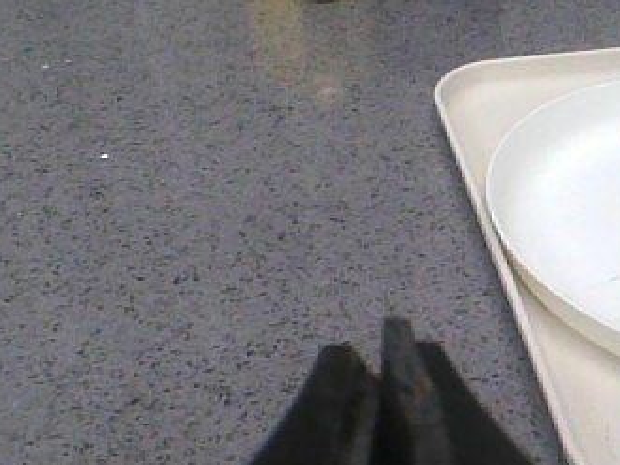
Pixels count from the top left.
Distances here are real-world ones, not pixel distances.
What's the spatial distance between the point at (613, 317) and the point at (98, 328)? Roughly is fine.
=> 18 centimetres
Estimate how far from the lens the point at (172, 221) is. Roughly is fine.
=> 38 centimetres
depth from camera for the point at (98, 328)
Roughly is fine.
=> 33 centimetres
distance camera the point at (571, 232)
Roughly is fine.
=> 35 centimetres
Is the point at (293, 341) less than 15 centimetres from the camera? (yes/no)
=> No
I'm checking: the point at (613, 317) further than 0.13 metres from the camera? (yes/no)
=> Yes
